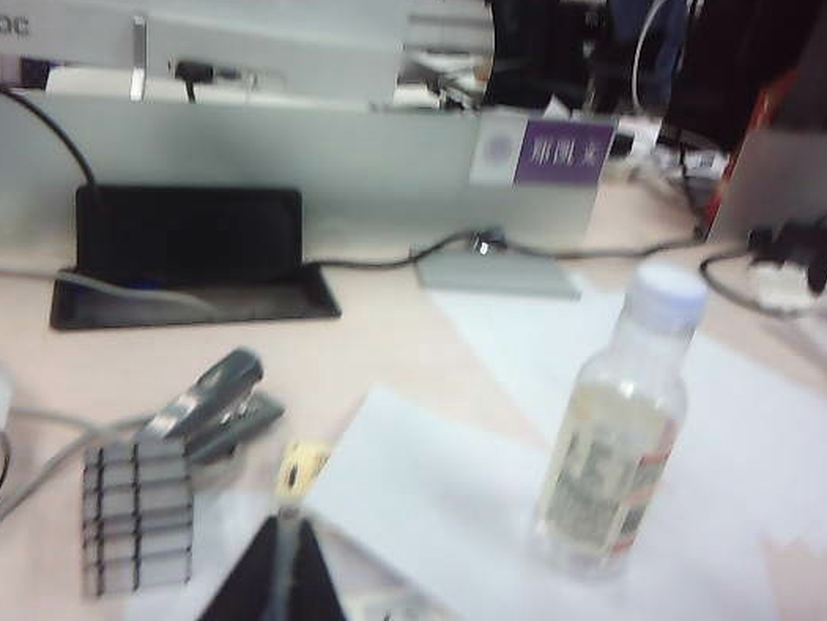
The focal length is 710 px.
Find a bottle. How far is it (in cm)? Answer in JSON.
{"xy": [624, 415], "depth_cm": 41.1}
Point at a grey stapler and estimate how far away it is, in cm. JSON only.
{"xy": [219, 412], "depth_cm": 49.5}
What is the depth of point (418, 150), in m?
0.807
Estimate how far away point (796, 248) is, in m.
0.958
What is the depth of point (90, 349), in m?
0.603
